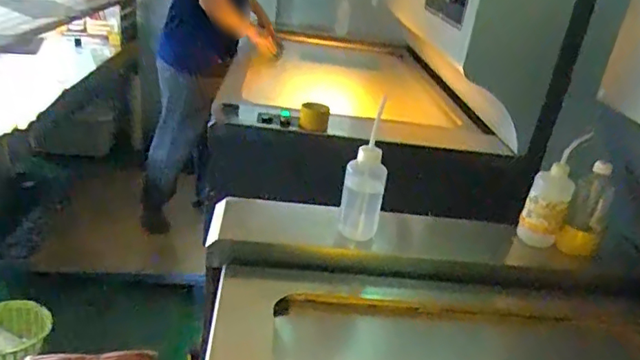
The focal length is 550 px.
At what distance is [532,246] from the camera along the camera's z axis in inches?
44.62

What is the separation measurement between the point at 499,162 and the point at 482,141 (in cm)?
34.2

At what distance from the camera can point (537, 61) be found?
1.771 meters

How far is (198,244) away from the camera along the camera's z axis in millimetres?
2169

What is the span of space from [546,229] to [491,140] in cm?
87.7

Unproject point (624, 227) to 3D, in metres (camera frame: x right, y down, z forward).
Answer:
(0.596, 0.092, 1.078)

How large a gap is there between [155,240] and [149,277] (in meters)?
0.158

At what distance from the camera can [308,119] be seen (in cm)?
155.8

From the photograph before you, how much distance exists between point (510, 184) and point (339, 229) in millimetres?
777

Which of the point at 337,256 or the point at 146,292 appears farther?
the point at 146,292

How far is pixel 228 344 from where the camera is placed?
3.169ft

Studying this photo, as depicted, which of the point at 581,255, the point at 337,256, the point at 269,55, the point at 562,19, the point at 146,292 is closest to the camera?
the point at 337,256

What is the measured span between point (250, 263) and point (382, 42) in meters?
1.826

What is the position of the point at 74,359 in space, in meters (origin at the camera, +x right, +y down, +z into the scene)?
(-0.581, 0.426, 1.305)

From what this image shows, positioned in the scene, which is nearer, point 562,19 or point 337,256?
point 337,256

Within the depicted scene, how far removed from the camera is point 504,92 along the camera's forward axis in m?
1.829

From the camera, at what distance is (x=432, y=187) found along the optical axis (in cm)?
156.8

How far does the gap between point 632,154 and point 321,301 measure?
657 mm

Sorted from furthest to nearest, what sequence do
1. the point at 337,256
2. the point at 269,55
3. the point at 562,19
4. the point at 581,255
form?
1. the point at 269,55
2. the point at 562,19
3. the point at 581,255
4. the point at 337,256

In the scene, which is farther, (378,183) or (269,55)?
(269,55)

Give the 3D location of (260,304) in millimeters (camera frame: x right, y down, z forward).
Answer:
(-107, 224, 986)

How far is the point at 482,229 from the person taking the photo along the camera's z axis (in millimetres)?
1700

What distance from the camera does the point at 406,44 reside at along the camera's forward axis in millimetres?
2495
